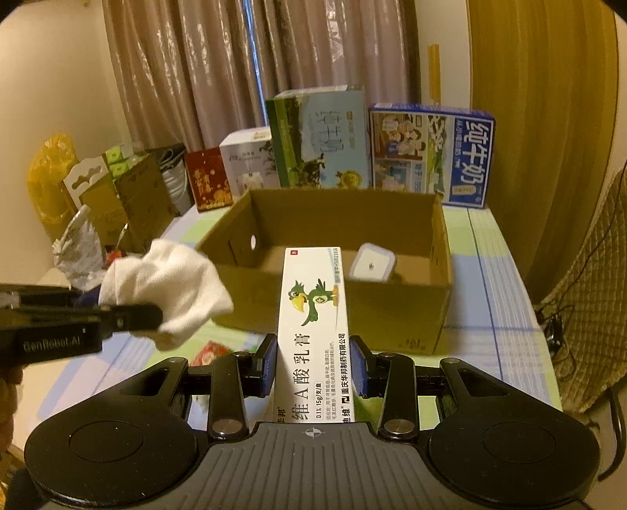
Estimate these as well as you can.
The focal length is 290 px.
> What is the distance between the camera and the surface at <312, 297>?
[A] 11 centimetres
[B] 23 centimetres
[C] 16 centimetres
[C] 16 centimetres
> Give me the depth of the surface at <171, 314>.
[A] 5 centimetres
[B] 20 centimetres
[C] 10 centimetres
[B] 20 centimetres
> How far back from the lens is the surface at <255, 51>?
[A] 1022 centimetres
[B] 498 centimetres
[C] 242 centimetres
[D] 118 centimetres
[D] 118 centimetres
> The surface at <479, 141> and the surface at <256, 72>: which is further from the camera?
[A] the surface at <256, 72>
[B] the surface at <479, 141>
[A] the surface at <256, 72>
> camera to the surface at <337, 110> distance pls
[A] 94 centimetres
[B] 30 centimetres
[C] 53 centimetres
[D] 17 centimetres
[C] 53 centimetres
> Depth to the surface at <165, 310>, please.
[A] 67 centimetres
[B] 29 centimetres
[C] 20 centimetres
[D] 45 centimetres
[C] 20 centimetres
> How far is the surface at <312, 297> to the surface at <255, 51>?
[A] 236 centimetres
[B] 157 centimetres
[B] 157 centimetres
